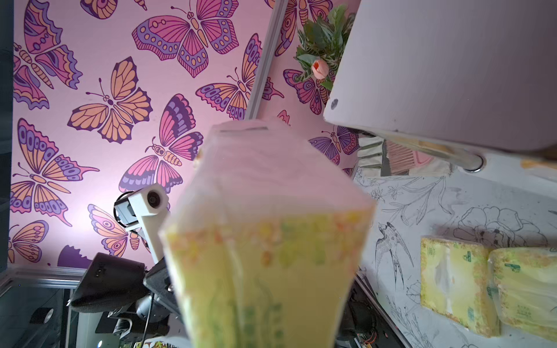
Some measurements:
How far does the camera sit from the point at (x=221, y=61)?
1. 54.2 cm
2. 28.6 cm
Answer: 1.
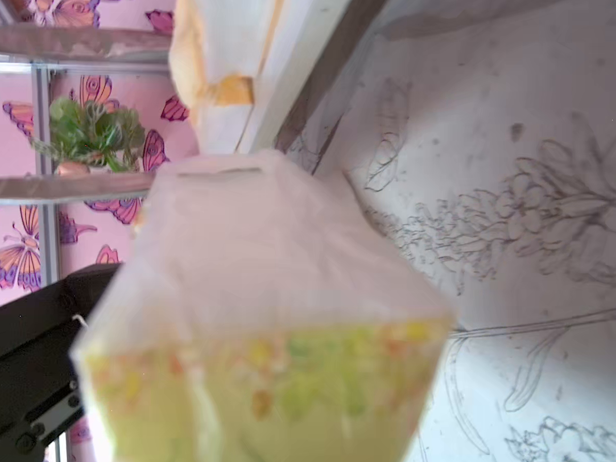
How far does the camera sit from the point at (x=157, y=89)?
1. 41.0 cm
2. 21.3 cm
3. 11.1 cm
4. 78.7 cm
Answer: 4.
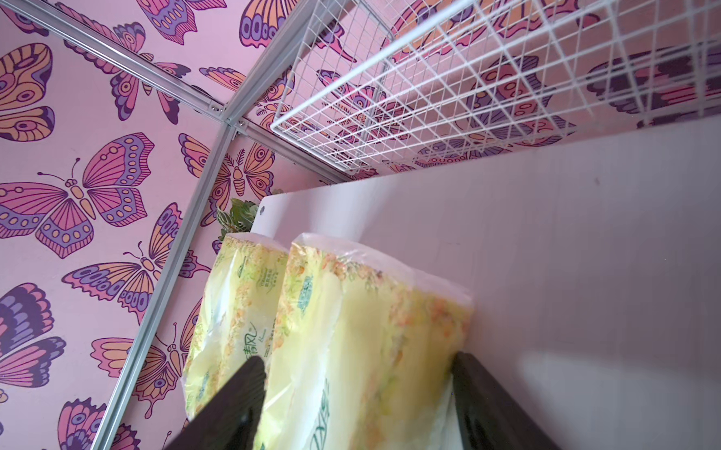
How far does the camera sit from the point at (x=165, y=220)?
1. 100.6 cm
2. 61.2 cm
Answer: 2.
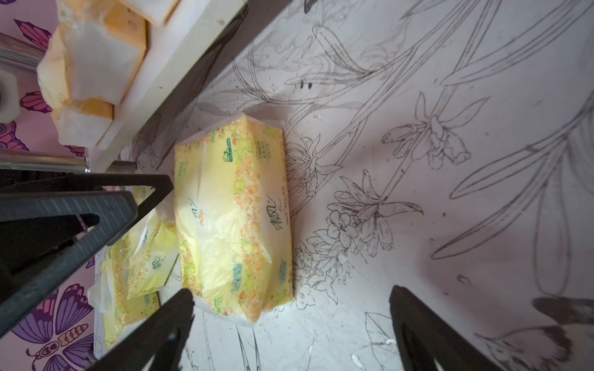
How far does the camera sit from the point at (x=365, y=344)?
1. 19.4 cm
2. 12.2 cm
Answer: 2.
